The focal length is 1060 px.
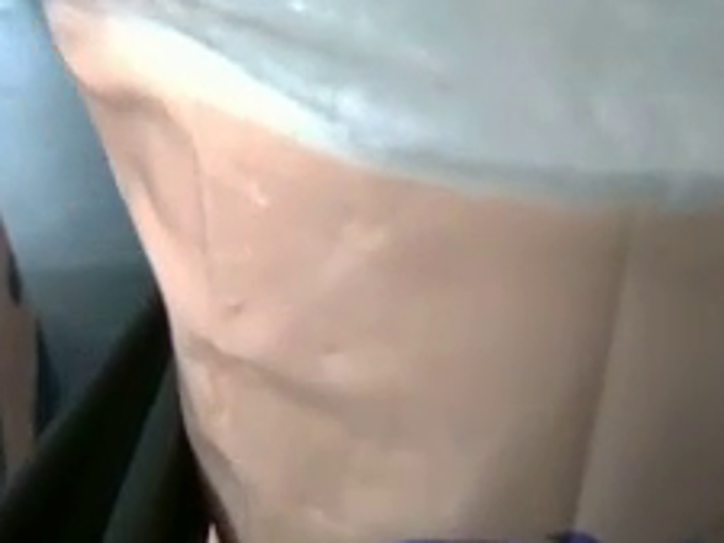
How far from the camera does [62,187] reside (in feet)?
1.07

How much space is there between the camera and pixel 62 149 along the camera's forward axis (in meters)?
0.34

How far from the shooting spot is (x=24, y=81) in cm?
37.0

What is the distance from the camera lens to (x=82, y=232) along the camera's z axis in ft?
1.02

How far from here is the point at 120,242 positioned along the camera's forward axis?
306 mm
